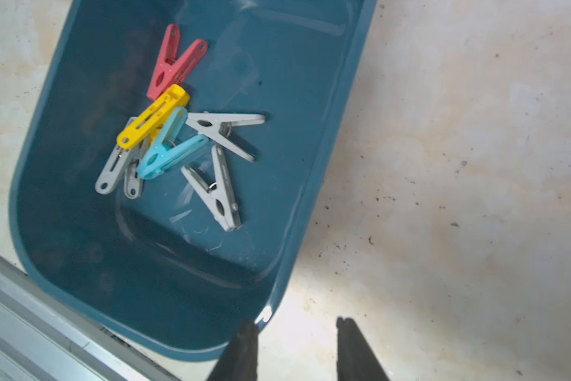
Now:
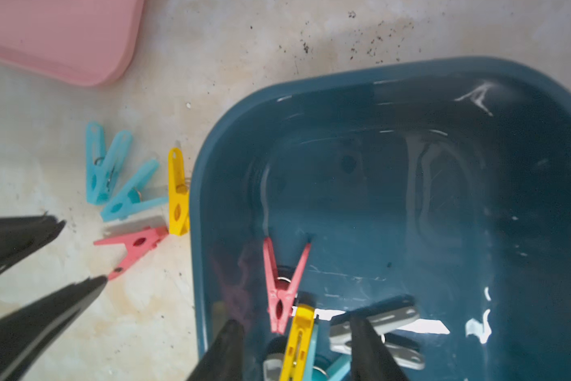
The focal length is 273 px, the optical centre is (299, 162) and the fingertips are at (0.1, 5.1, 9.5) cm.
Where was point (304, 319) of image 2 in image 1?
[175, 95]
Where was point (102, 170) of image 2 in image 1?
out of view
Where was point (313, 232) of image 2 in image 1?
[213, 40]
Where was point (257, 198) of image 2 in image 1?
out of view
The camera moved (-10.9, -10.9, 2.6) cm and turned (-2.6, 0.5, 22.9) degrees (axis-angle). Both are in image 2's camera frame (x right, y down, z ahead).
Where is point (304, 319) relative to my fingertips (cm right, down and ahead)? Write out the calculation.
In image 1: (175, 95)
Lens distortion: small, but non-square pixels can throw off triangulation
Depth ≈ 17.8 cm
Right of the camera ≈ 0.3 cm
Down from the camera ≈ 9.5 cm
From the fingertips = (right, down, depth) - fingertips = (0.3, 9.5, 17.8) - (0.1, 5.1, 9.5) = (0.2, 4.4, 8.3) cm
Would closing now pinch that exact spot? no
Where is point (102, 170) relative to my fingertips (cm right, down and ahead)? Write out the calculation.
In image 1: out of view, so can't triangulate
Depth ≈ 19.8 cm
Right of the camera = (x - centre x) * depth / focal length = (102 - 299) * 19.8 / 273 = -14.3 cm
Down from the camera = (y - centre y) * depth / focal length = (170 - 162) * 19.8 / 273 = 0.6 cm
From the fingertips = (right, down, depth) - fingertips = (-14.3, 0.6, 19.8) - (0.1, 5.1, 9.5) = (-14.4, -4.5, 10.3) cm
Would closing now pinch that exact spot? no
